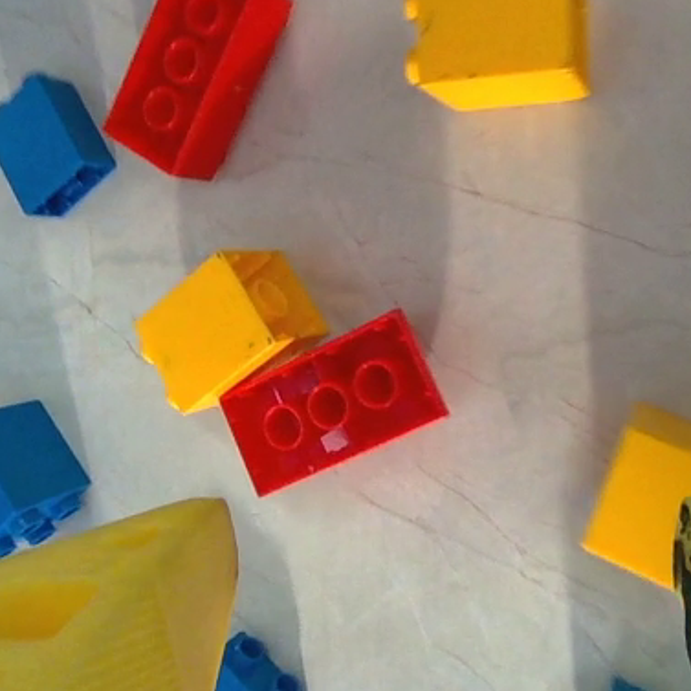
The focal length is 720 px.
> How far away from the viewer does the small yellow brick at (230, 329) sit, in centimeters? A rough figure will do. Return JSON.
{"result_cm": 20}
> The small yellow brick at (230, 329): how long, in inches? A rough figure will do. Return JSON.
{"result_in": 2}
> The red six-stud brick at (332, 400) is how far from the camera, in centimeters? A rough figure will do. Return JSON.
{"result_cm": 20}
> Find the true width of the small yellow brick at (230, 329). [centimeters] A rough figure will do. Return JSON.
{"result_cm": 3}
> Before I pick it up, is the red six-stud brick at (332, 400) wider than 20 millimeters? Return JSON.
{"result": true}
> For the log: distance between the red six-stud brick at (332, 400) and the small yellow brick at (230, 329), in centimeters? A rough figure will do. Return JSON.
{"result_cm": 3}
